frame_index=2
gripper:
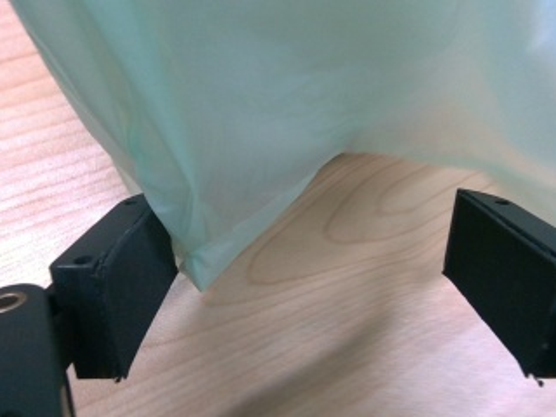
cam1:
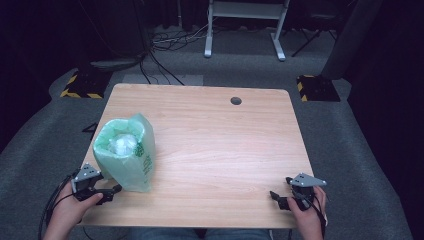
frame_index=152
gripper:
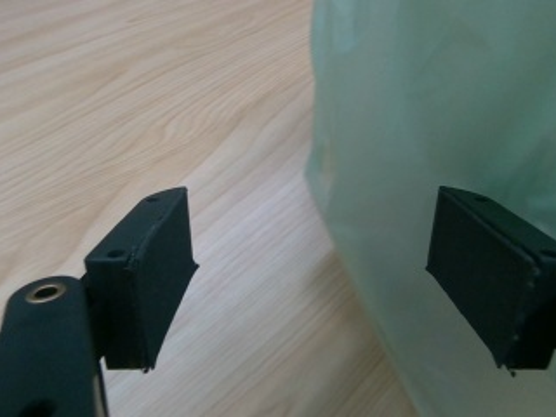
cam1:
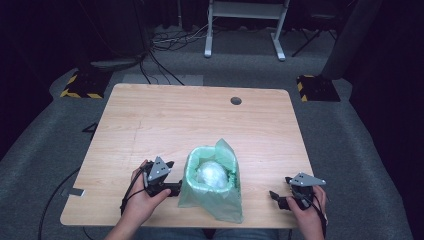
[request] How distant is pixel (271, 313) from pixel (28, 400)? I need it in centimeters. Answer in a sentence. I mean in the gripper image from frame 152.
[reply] It comes to 11.5 centimeters.
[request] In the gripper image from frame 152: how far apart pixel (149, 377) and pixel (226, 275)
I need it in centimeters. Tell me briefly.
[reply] Estimated: 5.0 centimeters.
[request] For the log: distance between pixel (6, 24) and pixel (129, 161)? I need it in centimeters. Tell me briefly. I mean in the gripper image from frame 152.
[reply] 20.8 centimeters or so.
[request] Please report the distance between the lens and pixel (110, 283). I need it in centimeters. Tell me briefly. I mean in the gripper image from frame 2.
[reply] Around 6.8 centimeters.
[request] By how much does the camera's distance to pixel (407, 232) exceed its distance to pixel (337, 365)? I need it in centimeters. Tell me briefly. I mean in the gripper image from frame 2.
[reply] 2.0 centimeters more distance.
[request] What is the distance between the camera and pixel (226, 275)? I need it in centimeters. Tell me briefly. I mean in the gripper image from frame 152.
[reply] 16.7 centimeters, roughly.
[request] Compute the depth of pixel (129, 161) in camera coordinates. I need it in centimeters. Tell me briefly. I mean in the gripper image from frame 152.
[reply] Looks like 21.0 centimeters.
